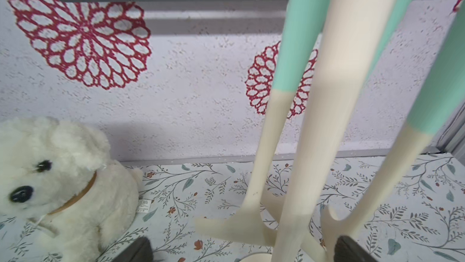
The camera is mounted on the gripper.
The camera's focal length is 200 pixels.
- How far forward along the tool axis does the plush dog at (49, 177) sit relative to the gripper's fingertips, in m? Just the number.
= 0.123
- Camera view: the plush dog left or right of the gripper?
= left
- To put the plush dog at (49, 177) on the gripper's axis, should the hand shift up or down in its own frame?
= down
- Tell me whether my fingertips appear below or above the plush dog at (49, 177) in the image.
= below
